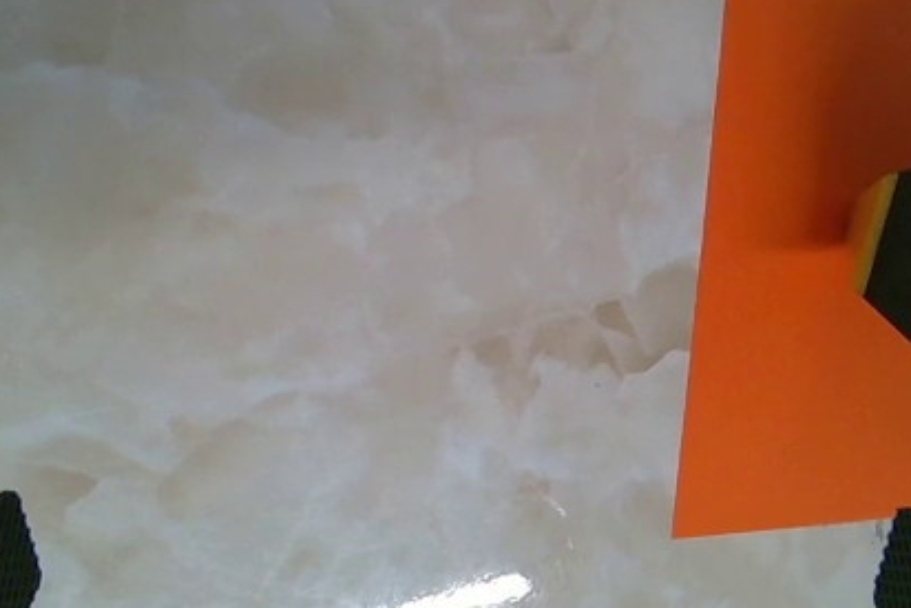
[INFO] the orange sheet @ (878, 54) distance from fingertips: 25 centimetres
